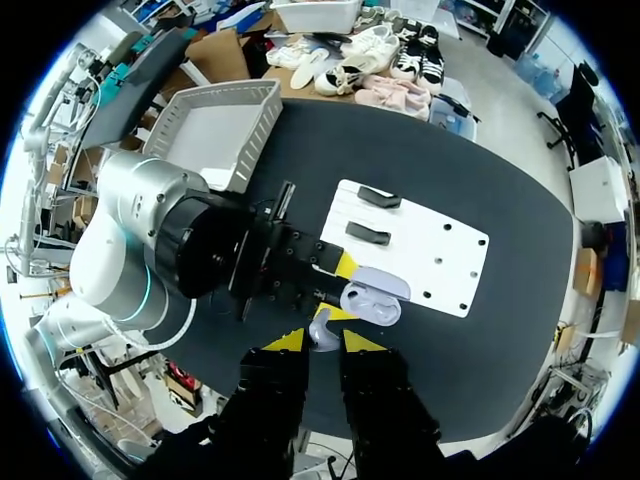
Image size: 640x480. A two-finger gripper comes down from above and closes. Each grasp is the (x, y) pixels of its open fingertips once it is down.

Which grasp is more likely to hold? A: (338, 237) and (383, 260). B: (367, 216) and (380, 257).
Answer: B

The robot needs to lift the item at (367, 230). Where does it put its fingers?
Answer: [[362, 247], [370, 223]]

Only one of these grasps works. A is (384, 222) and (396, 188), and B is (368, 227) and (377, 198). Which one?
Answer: A

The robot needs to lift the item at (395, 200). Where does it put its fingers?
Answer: [[373, 212], [381, 189]]

